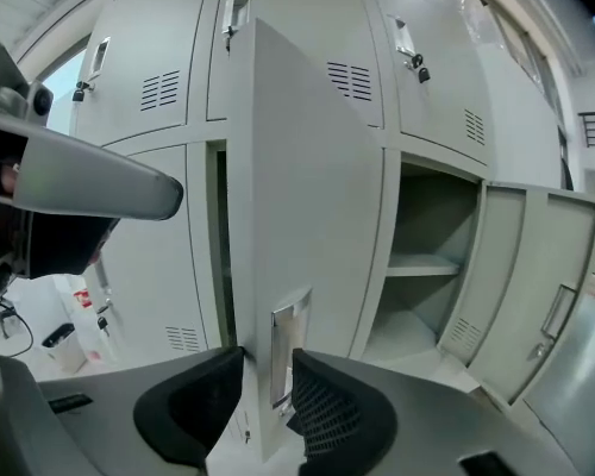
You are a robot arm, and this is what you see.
Query: Looking at this photo, is pixel (152, 108) farther from the camera than the shelf at (425, 267)? (yes/no)
Result: no
Query: Compare the depth of pixel (215, 235) and pixel (414, 325). Which is farther?
Result: pixel (414, 325)
Query: Depth-wise, which is further back, pixel (169, 329) or pixel (419, 257)?
Result: pixel (419, 257)
Query: Of the two, pixel (383, 118) and pixel (371, 345), which is closest to the camera?
Result: pixel (383, 118)
